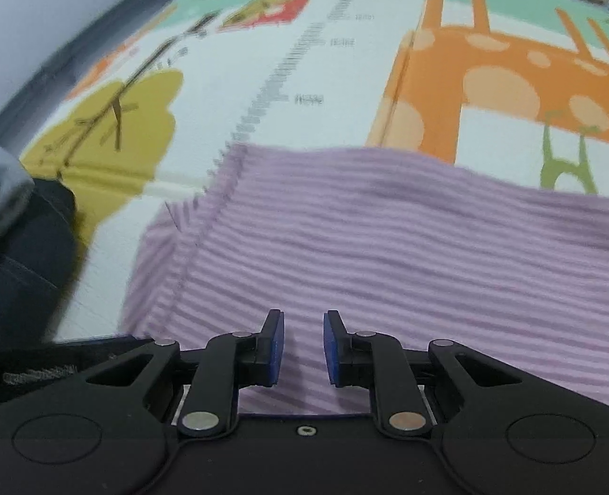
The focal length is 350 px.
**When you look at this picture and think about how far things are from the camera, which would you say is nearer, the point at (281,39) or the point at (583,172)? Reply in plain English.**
Comparing the point at (281,39) with the point at (583,172), the nearer to the camera is the point at (583,172).

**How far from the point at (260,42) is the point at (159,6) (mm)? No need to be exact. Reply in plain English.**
As the crow flies, the point at (159,6) to the point at (260,42) is 1650mm.

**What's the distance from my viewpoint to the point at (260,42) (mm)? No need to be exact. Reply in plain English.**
The point at (260,42) is at a depth of 380mm.

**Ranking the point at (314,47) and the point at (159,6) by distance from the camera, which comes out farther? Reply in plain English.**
Checking the point at (314,47) against the point at (159,6), the farther from the camera turns out to be the point at (159,6).

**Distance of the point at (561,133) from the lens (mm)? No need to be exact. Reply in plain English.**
The camera sees the point at (561,133) at a depth of 229mm.

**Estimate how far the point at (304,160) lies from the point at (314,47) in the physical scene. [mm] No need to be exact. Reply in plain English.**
The point at (314,47) and the point at (304,160) are 188mm apart.

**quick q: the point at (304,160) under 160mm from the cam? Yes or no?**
no

